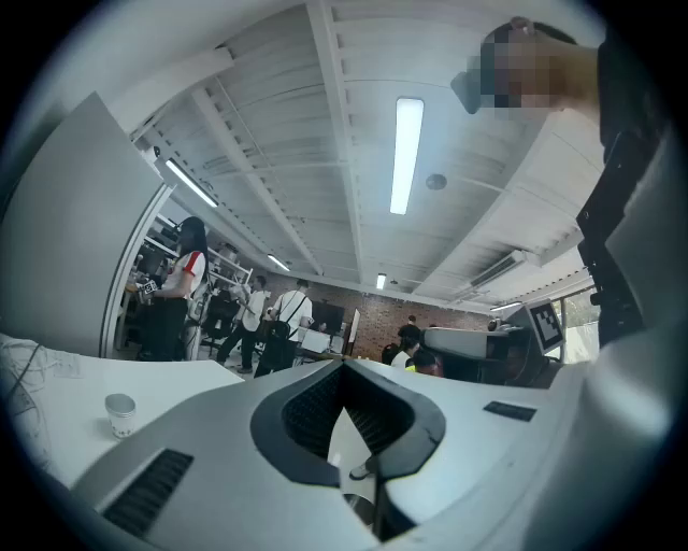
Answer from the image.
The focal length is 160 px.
What's the additional depth of pixel (385, 302) compared with pixel (438, 222)?
1) 529 centimetres
2) 167 centimetres
3) 297 centimetres
4) 94 centimetres
3
I want to know how far pixel (436, 224) is from the camera.
1) 123 centimetres
2) 803 centimetres
3) 429 centimetres
4) 229 centimetres
4
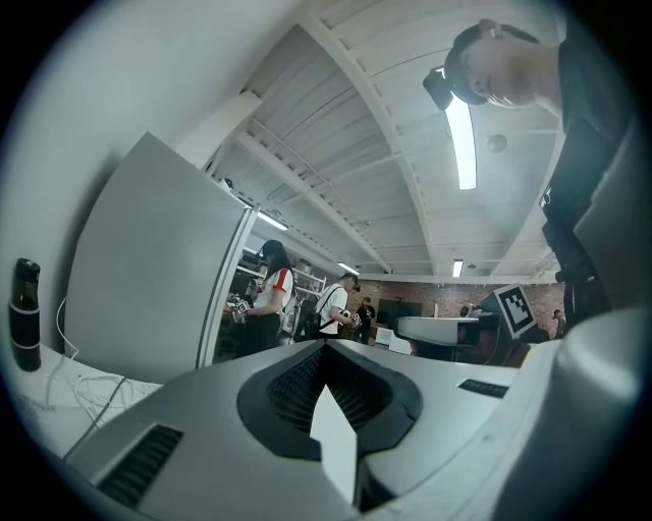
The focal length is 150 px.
What's the additional depth of pixel (372, 209) compared with pixel (345, 184)?
1) 56 centimetres
2) 40 centimetres
2
I want to know how far pixel (315, 174) is from the camera.
1) 377 centimetres
2) 667 centimetres
3) 213 centimetres
3
